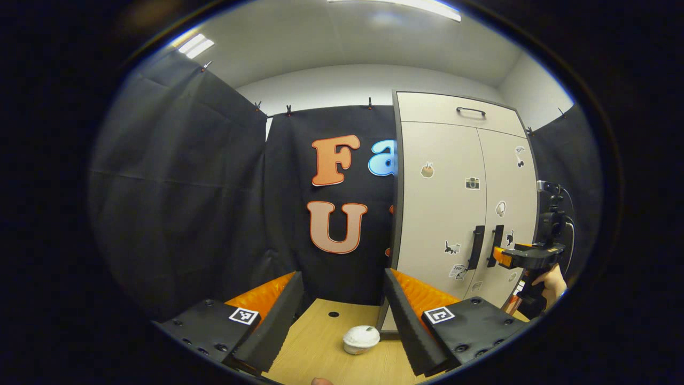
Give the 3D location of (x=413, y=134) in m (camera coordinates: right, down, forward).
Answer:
(0.217, -0.205, 0.446)

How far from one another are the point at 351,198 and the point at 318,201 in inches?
7.28

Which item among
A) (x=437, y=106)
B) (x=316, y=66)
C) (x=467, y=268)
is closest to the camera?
(x=467, y=268)

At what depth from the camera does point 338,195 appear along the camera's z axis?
91.7cm

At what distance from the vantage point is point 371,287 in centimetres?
86.8

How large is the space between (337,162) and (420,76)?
1702mm

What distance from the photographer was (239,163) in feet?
2.419

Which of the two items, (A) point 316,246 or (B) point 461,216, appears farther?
(A) point 316,246

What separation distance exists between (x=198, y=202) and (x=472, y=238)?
0.933 metres

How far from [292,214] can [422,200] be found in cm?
74.3

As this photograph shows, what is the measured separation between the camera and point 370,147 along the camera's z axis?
908 mm

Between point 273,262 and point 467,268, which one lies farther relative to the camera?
point 273,262

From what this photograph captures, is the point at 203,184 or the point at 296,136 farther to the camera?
the point at 296,136

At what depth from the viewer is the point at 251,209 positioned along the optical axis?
0.814m

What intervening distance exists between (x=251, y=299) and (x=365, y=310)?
966 millimetres

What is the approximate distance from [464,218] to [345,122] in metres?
0.891

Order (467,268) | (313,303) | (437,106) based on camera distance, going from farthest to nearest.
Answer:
(313,303) → (437,106) → (467,268)

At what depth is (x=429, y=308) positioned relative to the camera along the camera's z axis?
0.072m

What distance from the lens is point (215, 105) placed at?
1.710 ft

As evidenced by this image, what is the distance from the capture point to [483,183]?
14.50 inches

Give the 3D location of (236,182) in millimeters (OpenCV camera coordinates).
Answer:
(-499, -70, 715)

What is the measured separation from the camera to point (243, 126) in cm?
75.9

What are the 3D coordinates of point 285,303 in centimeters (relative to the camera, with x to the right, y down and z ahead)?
(-3.8, 8.4, 9.1)
